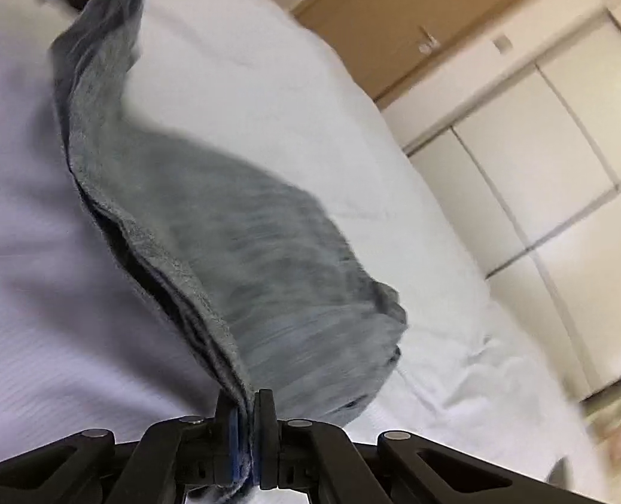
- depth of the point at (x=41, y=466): 6.3 centimetres
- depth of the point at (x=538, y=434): 51.3 centimetres
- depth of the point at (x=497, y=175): 219.8 centimetres
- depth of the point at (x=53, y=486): 5.5 centimetres
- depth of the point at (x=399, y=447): 8.1 centimetres
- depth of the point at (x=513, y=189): 216.5 centimetres
